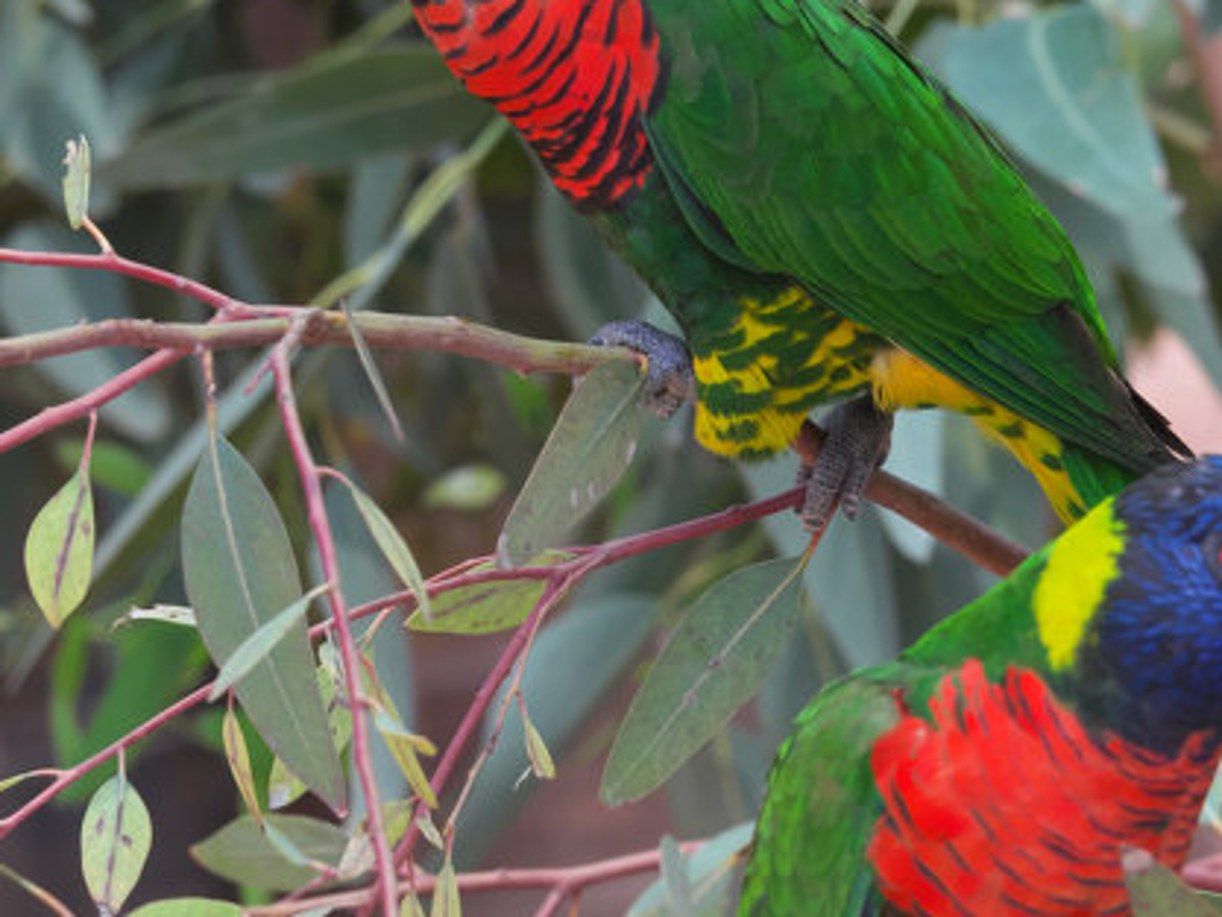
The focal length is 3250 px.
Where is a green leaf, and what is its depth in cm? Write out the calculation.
Position in the image: (247, 602)
Edges: (209, 437), (326, 801)
Apparent size = √((326 - 209)² + (801 - 437)²) = 382 px
Actual size ≈ 5.3 cm
Distance from the camera = focal length · actual size / apparent size = 3250 · 5.3 / 382 = 45.1 cm
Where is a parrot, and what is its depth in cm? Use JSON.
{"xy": [716, 121], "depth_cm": 56.0}
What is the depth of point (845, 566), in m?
0.651
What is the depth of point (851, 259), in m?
0.555
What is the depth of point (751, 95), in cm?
55.9
